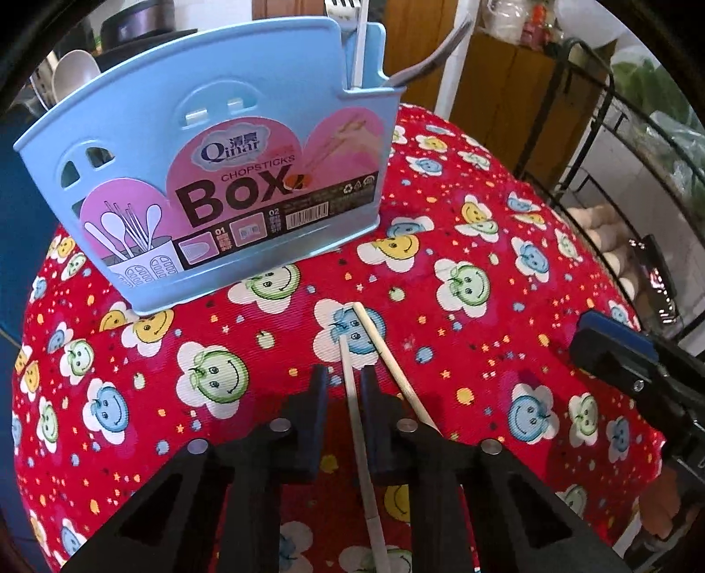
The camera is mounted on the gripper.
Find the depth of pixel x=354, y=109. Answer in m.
about 0.103 m
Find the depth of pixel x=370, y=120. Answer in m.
about 0.113 m
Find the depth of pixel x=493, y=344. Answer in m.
about 0.137 m
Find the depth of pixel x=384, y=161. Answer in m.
about 0.144 m
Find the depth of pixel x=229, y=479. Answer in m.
about 0.064 m
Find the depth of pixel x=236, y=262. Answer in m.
about 0.145 m
